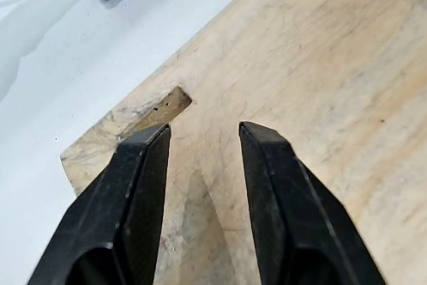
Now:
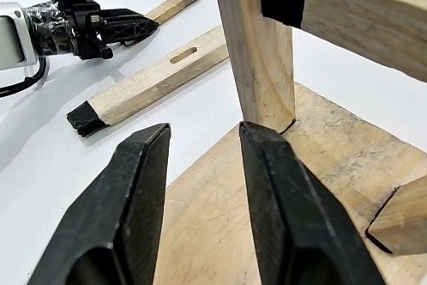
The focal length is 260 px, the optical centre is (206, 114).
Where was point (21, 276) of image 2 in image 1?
[46, 139]
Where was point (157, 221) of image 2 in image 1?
on the gripper
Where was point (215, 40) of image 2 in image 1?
out of view
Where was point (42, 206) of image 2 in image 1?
[65, 71]
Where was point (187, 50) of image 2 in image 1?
out of view
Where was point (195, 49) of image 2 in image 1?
out of view
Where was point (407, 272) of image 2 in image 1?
out of view
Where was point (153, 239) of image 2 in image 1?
on the gripper
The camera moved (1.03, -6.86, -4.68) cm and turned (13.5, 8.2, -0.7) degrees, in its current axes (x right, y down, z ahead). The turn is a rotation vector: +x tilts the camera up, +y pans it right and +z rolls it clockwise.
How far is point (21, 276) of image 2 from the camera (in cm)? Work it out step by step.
Match in image 1: (46, 139)
Lens distortion: small
With the camera's turn undone = (46, 139) rotated by (-13.5, -8.2, 0.7) degrees = (-23, 208)
Disparity in y = 208 - 276 = -68 px
Pixels from centre = 208 - 114 = 94 px
Depth = (focal length * move down - pixels from centre * move ahead) / disparity = (260 * (-6.86) - 94 * (-4.68)) / (-68) = (-1783.6 - (-439.92)) / (-68) = -1343.68 / (-68) = 19.8 cm
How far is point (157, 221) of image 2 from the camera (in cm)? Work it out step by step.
Match in image 1: it moves with the camera, so can't triangulate
Estimated depth: about 7.7 cm
